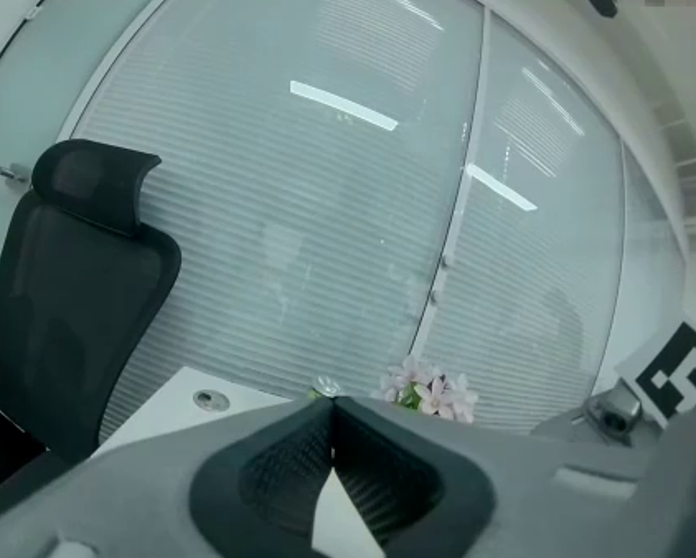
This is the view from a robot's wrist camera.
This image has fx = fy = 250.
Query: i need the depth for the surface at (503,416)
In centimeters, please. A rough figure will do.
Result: 74 cm or so.
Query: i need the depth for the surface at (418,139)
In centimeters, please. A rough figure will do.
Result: 62 cm or so.
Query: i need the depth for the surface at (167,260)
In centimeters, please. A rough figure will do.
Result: 39 cm or so.
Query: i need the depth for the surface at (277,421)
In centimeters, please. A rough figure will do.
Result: 8 cm or so.
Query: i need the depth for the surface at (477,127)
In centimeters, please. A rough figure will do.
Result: 66 cm or so.
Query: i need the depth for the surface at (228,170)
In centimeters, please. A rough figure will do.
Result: 52 cm or so.
